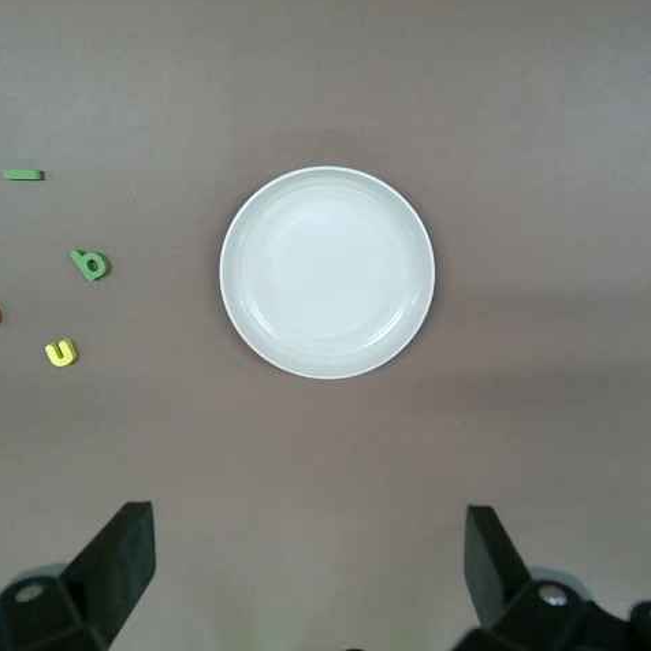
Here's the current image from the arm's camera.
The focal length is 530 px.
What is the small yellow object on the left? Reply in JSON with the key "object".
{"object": "letter U"}

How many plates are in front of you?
Just one.

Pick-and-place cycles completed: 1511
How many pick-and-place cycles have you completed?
1511 cycles

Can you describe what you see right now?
A round, pale dish sits on a plain greyish-brown surface, with a few small colourful pieces to its left and two dark gripper fingers at the bottom corners.

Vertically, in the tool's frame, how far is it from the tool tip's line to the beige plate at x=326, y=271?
0.07 m up.

